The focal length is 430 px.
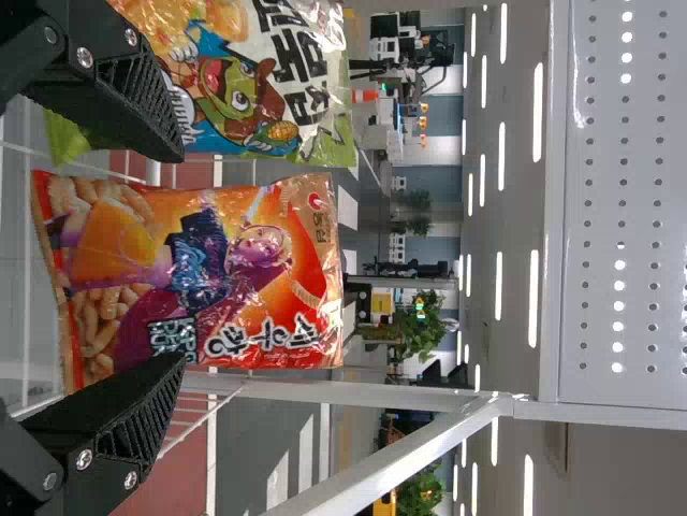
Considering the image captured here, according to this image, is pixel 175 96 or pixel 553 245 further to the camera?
pixel 553 245

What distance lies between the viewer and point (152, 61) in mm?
132

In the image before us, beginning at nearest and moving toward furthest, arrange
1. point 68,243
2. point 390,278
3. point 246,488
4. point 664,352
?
point 68,243
point 664,352
point 246,488
point 390,278

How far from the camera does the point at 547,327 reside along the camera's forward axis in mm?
333

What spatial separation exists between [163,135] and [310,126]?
0.20 metres

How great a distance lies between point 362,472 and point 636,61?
351 millimetres

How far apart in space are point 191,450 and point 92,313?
237.4cm

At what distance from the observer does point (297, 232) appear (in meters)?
0.34

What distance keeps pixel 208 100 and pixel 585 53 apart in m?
0.29

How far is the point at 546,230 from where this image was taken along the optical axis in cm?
33.2

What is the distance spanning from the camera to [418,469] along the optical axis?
24.1 centimetres

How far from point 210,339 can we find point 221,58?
19.9 cm

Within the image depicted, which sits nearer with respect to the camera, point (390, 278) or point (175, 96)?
point (175, 96)

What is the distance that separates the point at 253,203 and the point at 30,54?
0.758 feet

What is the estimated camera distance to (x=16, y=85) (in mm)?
85

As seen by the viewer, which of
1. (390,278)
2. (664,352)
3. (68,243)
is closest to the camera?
(68,243)

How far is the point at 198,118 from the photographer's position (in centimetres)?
29.2

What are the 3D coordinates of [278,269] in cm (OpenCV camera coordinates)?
(-5.3, 1.1, 32.5)

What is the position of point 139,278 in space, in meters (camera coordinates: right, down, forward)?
(-0.141, 0.016, 0.284)

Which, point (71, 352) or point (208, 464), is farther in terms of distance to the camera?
point (208, 464)

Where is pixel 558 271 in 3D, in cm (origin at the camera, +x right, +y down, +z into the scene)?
(16.5, 1.3, 33.1)

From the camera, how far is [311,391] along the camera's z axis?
361mm

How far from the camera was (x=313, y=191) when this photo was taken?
354 mm
